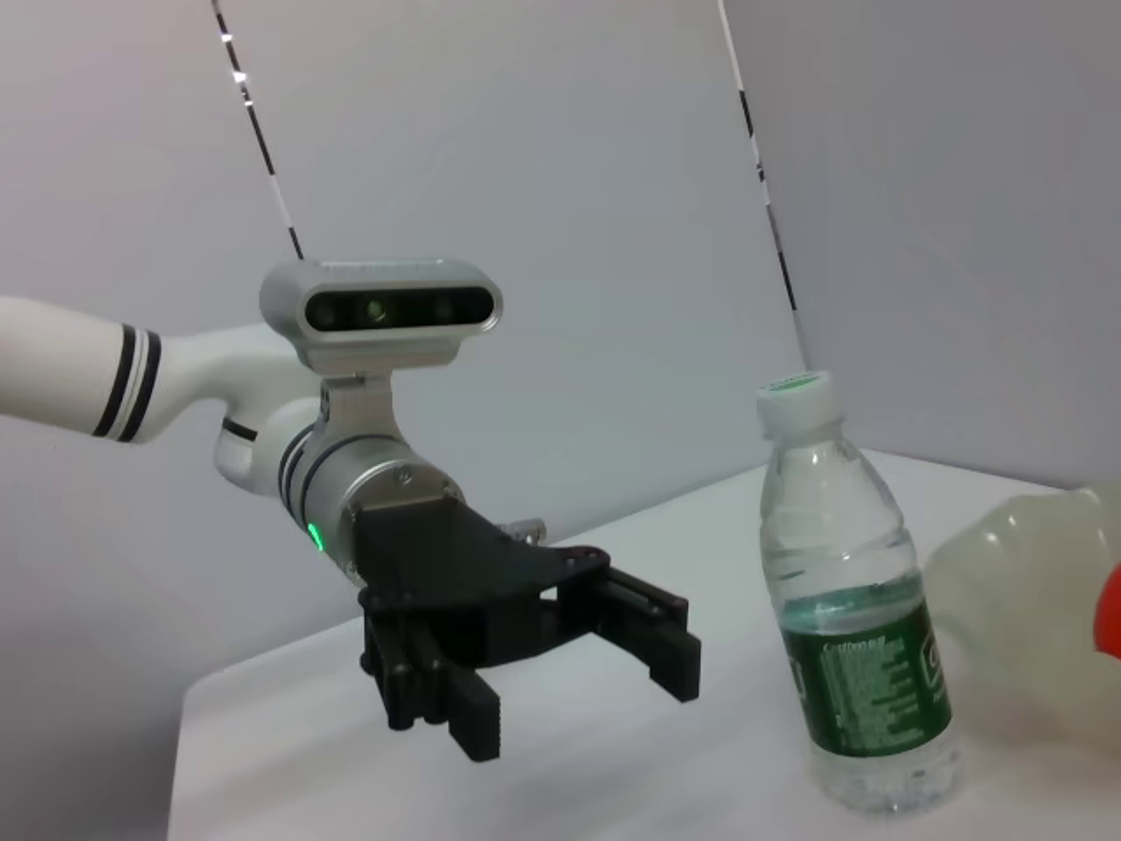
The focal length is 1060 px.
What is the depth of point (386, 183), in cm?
85.7
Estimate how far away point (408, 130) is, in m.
0.858
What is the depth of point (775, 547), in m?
0.426
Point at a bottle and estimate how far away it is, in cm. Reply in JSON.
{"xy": [834, 542], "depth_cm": 41.3}
